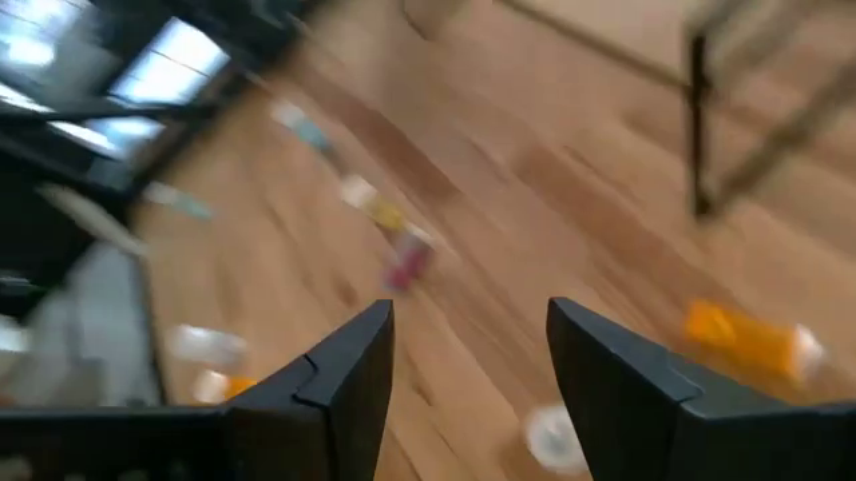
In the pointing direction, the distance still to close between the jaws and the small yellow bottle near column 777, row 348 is 12 centimeters.
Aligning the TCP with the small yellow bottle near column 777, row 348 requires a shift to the right.
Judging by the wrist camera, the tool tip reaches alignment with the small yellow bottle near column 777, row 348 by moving down.
